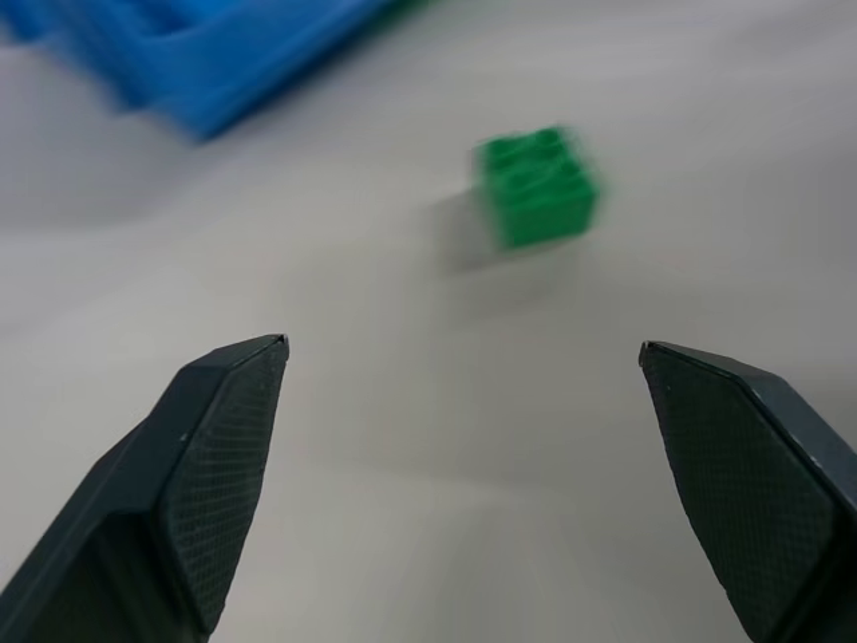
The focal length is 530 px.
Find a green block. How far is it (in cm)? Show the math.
Location: (540, 190)
Opposite edges: (485, 197), (589, 176)
Size in the image = √((589 − 485)² + (197 − 176)²) = 106 px
Physical size ≈ 3.3 cm
Depth = focal length × physical size / size in the image = 530 × 3.3 / 106 = 16.5 cm
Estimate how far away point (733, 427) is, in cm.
7.2
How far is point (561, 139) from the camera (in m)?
0.17
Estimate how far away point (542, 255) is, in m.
0.17
